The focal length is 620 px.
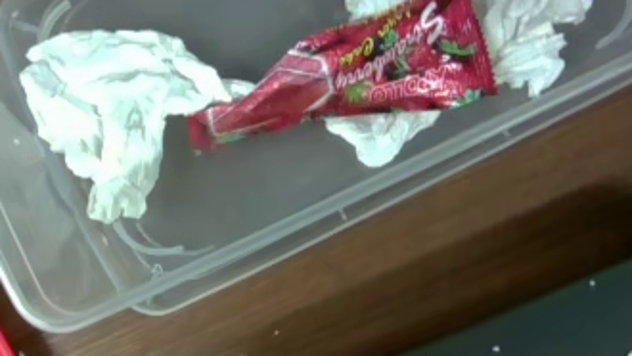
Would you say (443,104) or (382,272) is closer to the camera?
(443,104)

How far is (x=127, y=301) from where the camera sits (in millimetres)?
212

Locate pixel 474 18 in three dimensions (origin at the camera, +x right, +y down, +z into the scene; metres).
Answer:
(0.065, -0.067, 0.288)

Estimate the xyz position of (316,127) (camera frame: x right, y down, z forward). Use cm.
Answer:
(-0.1, -2.4, 31.4)

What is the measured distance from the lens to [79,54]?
293 millimetres

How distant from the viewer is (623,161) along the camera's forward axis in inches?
12.55

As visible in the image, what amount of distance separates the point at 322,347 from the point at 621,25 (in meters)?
0.205

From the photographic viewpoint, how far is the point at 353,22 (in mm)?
295

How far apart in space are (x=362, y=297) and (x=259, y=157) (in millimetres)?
85

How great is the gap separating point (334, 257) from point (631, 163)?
5.62 inches

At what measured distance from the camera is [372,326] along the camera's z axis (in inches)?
12.01

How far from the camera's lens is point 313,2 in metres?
0.322

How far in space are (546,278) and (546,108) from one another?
0.259 feet

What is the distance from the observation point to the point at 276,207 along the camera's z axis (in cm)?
30.9

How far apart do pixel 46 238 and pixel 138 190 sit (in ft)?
0.169

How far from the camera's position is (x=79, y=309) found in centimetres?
21.4

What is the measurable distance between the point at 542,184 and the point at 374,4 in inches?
4.56

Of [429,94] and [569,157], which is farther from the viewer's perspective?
[569,157]

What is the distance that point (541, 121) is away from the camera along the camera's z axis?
319 millimetres

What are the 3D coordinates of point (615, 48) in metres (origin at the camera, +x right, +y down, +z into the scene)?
(0.136, -0.059, 0.324)
